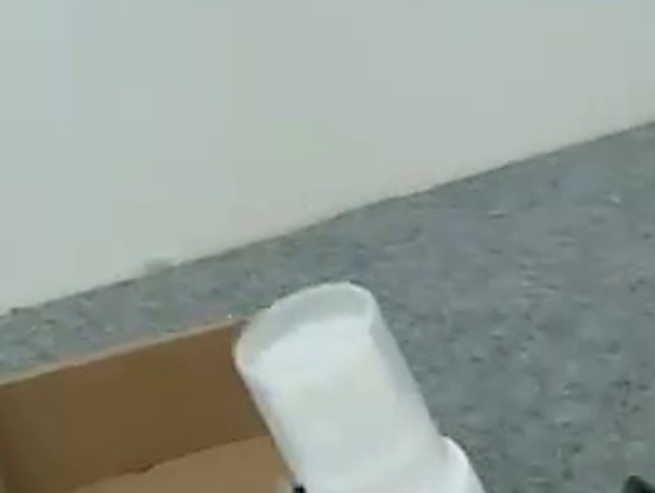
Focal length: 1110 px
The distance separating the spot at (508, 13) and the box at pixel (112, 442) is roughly 35.7 cm.
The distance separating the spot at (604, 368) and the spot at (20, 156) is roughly 32.0 cm.
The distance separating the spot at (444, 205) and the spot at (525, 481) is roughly 23.3 cm.
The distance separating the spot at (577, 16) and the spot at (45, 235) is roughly 34.8 cm.
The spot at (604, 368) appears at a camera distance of 52.8 cm.
